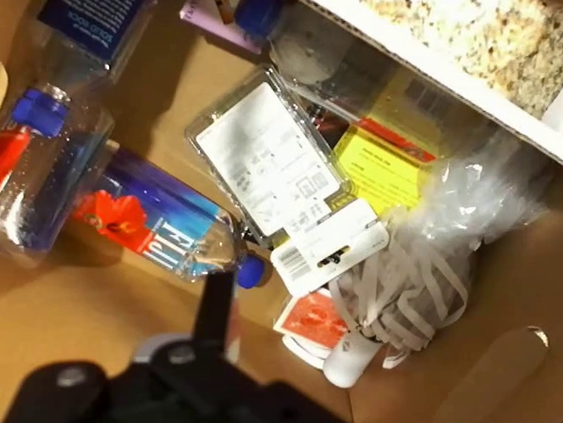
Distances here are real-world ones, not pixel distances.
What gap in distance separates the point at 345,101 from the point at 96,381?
1.300ft

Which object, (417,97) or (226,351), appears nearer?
(226,351)

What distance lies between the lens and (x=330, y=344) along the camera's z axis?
1.900 feet

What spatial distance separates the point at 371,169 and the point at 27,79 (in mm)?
262

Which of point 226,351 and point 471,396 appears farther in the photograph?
point 471,396

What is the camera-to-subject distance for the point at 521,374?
0.391m

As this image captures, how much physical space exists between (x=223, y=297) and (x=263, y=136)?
364mm

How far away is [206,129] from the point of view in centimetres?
51.0

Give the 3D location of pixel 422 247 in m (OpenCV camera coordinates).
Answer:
(0.107, 0.028, 0.470)

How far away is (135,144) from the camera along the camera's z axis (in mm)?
537

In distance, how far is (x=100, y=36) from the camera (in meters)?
0.395

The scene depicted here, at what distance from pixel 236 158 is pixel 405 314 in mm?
184

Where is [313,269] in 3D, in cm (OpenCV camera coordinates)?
(2.7, 4.8, 51.4)

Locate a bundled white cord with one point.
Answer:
(410, 291)

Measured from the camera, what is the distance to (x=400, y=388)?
0.520 meters

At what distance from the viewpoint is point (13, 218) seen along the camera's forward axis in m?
0.427

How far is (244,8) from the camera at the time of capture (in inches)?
15.52
